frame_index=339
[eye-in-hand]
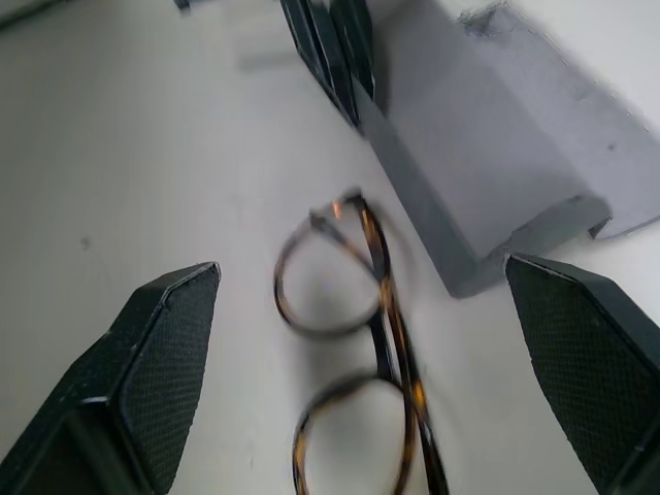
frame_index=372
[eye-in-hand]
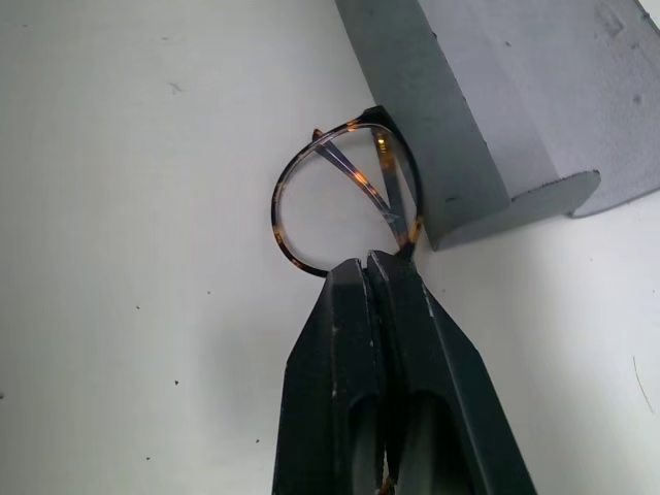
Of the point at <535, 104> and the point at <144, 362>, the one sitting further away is the point at <535, 104>.
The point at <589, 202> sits 16.2 centimetres from the camera.
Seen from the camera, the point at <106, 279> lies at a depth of 11.7 centimetres.
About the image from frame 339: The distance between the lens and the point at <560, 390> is 7.8 centimetres.
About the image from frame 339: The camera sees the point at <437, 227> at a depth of 15.9 centimetres.
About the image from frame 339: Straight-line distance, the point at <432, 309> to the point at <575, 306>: 8.0 centimetres.
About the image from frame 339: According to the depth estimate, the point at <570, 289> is 7.5 centimetres from the camera.
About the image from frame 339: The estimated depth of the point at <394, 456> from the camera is 12.9 centimetres.
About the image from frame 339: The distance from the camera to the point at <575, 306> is 7.4 centimetres.
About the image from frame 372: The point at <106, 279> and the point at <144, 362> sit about 2.7 centimetres from each other.
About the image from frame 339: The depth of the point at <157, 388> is 6.6 centimetres.
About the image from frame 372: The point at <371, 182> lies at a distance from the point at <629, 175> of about 11.9 centimetres.
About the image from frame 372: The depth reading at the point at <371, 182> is 14.2 centimetres.
